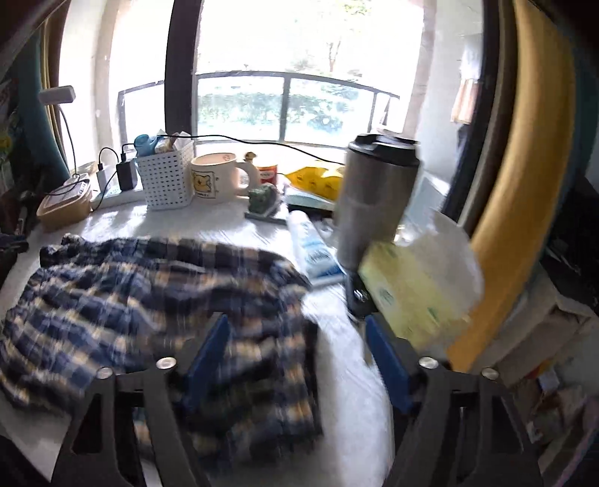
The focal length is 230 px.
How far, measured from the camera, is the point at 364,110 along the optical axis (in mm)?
1647

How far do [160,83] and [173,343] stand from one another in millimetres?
2123

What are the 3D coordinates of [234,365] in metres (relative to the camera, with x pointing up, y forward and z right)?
(-0.073, 0.137, -0.042)

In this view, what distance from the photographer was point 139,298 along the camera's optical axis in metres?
0.185

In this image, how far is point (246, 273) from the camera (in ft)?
0.694

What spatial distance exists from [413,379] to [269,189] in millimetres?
354

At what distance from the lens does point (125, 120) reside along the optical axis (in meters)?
1.345

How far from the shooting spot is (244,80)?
4.613ft

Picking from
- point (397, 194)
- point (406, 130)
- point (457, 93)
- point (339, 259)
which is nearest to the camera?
point (397, 194)

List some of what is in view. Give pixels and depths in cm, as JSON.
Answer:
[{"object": "steel tumbler", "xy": [374, 202], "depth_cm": 22.4}, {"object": "mug", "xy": [213, 180], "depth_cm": 38.1}, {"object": "tube", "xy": [315, 247], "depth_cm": 28.6}, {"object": "yellow tissue pack", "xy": [412, 292], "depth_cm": 18.4}]

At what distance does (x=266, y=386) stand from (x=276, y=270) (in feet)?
0.357

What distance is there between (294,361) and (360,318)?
0.106m

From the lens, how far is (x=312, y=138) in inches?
71.09

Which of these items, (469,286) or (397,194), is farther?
(397,194)

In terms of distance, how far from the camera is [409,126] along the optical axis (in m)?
1.547

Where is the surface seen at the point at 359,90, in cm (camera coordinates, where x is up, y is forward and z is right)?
(139.3, 152.5, 52.7)

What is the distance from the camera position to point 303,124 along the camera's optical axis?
1.711m

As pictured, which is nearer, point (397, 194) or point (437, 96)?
point (397, 194)
